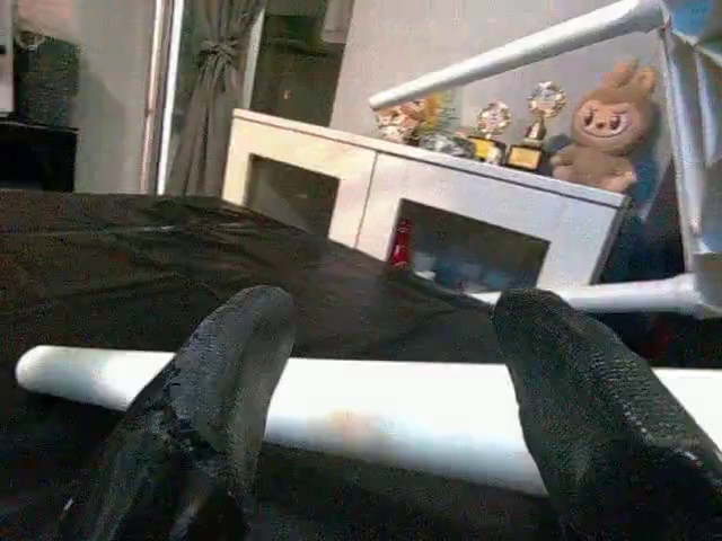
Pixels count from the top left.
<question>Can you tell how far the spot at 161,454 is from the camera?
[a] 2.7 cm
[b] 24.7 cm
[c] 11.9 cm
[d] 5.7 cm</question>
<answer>d</answer>
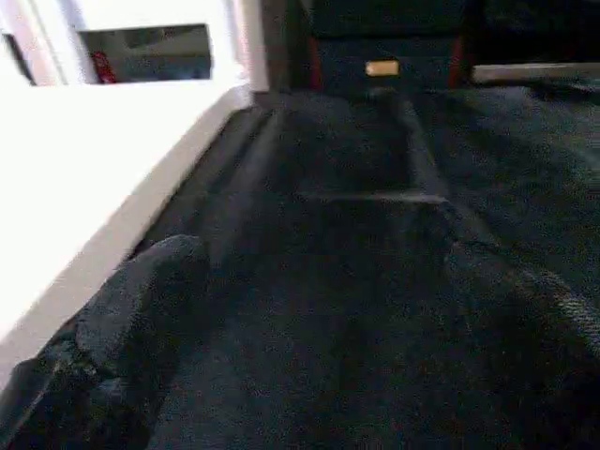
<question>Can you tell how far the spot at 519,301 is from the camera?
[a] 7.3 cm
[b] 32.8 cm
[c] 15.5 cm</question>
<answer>a</answer>
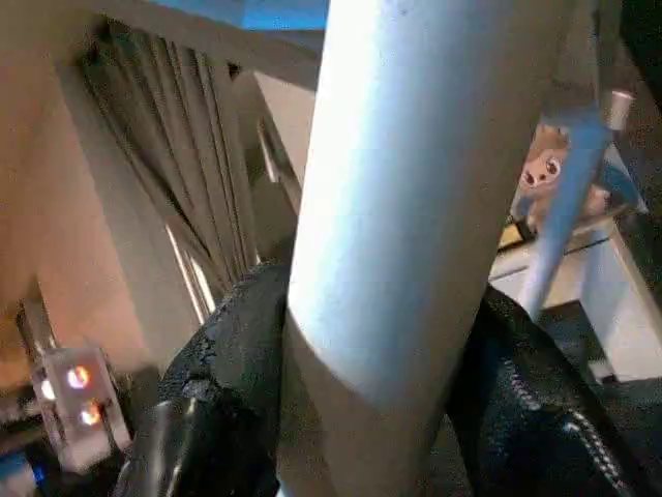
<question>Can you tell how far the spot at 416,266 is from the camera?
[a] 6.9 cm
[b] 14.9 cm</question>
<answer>a</answer>
